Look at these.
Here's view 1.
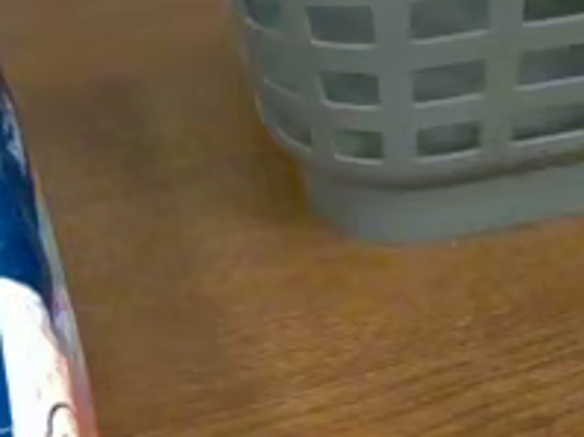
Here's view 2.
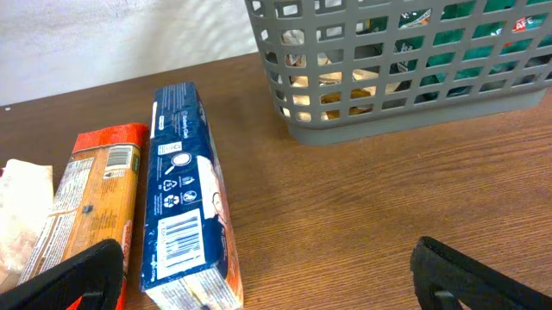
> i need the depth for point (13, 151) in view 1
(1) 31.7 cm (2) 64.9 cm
(1)
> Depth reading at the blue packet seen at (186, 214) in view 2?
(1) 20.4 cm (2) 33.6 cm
(1)
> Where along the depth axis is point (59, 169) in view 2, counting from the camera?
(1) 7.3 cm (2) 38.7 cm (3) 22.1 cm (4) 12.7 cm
(2)
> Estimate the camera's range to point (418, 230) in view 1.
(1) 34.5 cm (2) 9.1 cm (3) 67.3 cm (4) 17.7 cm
(1)
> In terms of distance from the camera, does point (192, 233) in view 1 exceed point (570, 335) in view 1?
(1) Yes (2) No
(1)
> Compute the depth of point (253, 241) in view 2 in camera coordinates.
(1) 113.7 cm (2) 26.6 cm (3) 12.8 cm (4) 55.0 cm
(2)
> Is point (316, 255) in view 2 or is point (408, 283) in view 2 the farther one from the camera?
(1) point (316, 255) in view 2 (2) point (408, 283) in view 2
(1)
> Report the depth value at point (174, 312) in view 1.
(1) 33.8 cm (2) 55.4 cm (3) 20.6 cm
(1)
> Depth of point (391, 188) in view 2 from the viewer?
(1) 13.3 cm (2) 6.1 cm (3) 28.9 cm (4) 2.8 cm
(3)
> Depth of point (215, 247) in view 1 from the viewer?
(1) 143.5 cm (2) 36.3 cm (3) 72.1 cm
(2)
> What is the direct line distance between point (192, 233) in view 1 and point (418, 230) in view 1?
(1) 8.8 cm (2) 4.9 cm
(1)
